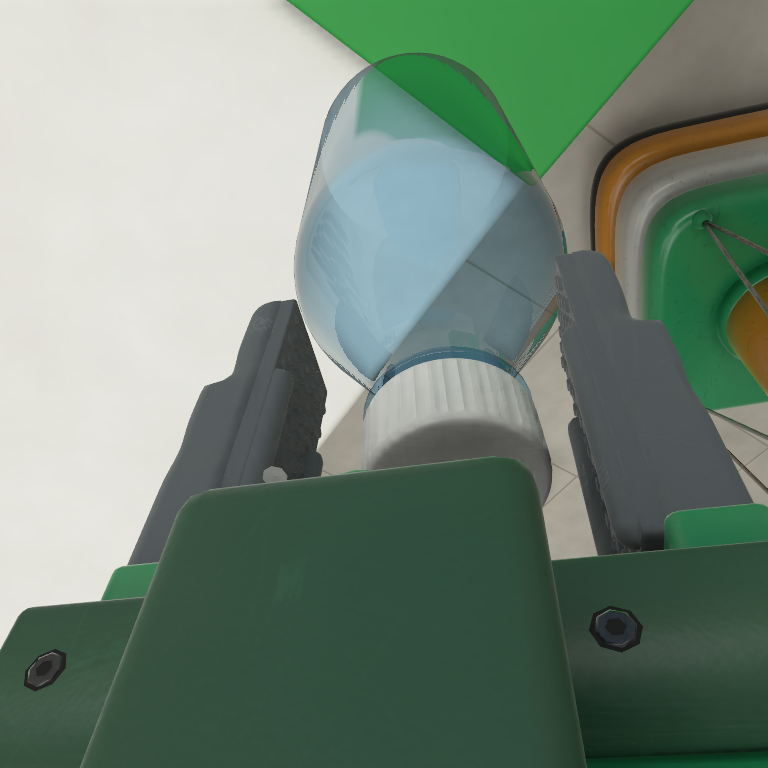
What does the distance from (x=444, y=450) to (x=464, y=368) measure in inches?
0.60

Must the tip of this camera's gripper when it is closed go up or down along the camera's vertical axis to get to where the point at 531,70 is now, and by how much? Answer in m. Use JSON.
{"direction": "up", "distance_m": 0.156}

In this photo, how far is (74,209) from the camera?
16.79 inches

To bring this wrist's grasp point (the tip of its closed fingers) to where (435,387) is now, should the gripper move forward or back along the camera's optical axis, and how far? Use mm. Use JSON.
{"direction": "back", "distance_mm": 47}

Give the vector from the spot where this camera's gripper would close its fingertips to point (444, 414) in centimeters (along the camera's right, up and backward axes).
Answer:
(-0.2, -1.7, 5.3)

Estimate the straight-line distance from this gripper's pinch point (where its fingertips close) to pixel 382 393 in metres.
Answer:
0.04

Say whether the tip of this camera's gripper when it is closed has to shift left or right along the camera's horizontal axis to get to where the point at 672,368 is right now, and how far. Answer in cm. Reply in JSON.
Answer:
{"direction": "right", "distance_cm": 3.4}

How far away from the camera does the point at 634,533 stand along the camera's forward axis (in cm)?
8.7

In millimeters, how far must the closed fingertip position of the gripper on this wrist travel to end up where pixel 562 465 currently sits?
1624

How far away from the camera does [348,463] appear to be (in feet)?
5.59

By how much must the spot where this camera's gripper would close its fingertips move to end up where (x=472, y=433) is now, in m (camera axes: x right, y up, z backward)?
(0.003, -0.020, 0.052)

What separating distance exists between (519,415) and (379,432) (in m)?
0.02

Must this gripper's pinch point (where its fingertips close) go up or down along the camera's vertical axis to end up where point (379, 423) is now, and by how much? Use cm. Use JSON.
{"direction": "down", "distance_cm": 1.9}

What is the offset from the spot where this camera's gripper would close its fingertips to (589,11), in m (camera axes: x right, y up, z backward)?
(0.094, 0.179, -0.192)

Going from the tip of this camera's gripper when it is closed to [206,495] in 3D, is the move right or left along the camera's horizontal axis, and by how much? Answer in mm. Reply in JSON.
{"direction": "left", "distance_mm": 27}

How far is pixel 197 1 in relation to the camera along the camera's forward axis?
14.14 inches

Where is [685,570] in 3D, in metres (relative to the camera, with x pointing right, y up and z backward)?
(0.030, -0.019, -0.068)

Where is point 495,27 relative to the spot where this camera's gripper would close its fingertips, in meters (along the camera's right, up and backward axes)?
(0.047, 0.173, -0.197)

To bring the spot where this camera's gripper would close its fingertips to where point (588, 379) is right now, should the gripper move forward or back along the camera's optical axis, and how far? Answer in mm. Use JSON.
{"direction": "back", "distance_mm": 47}

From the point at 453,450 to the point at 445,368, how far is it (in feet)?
0.05
